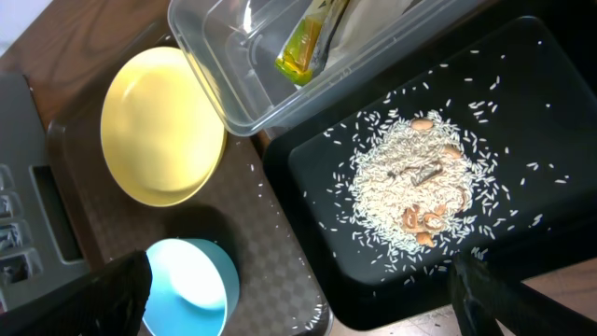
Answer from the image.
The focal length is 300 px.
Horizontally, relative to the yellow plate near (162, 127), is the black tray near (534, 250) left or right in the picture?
Right.
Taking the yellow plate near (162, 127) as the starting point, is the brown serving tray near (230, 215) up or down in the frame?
Down.
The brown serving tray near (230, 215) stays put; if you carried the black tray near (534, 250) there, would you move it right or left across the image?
Left.
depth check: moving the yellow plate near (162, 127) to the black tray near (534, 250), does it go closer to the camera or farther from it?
Closer.
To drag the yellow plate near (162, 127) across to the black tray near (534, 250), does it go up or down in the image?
Down.
